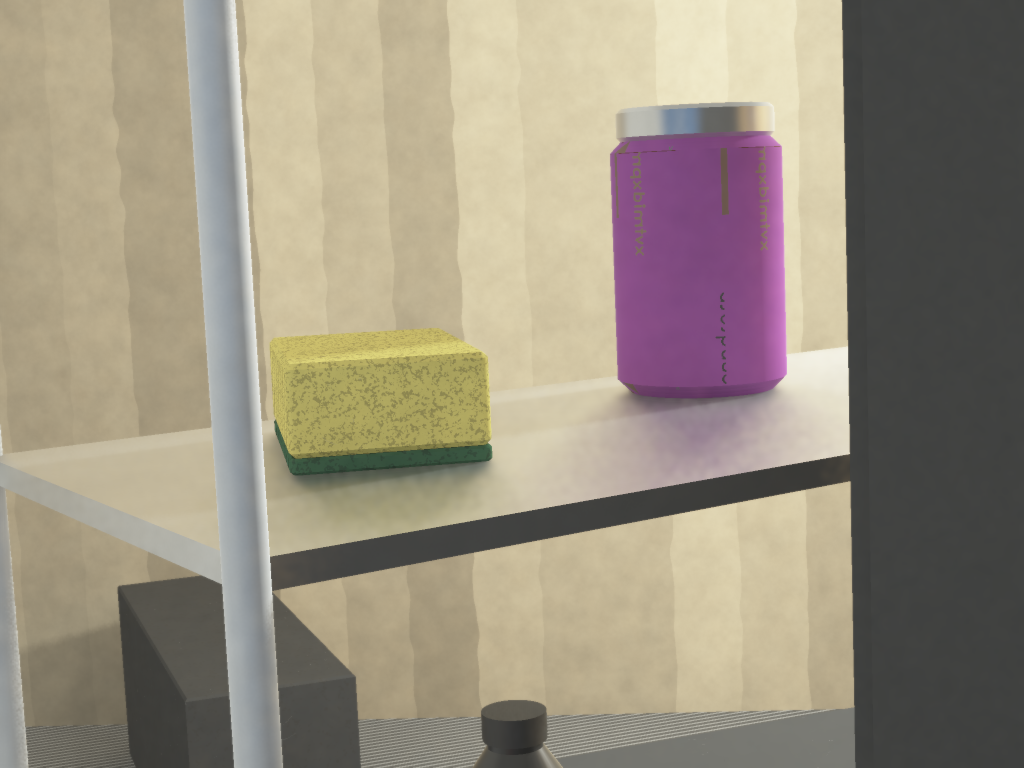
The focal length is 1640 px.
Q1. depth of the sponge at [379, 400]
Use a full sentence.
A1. Measured from the camera, the sponge at [379, 400] is 58.8 cm away.

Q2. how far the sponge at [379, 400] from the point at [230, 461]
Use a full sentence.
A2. The segment joining the sponge at [379, 400] and the point at [230, 461] has a length of 14.7 cm.

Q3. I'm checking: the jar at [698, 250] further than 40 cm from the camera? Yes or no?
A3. yes

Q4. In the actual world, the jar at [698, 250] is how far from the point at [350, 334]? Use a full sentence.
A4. The jar at [698, 250] and the point at [350, 334] are 16.0 cm apart.

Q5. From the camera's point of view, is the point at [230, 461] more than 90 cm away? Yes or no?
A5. no

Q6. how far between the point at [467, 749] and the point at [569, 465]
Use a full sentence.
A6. In the real scene, the point at [467, 749] and the point at [569, 465] are separated by 286.4 cm, point to point.

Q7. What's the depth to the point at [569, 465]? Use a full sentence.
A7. Relative to the camera, the point at [569, 465] sits at a depth of 58.3 cm.

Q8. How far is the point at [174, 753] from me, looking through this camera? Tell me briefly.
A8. The depth of the point at [174, 753] is 275.3 cm.

